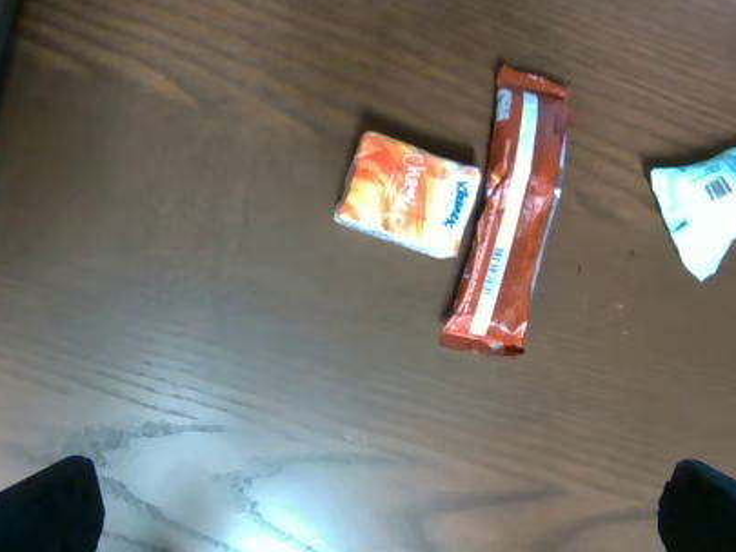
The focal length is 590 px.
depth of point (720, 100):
38.7 cm
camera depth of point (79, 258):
34.3 cm
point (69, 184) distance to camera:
34.1 cm
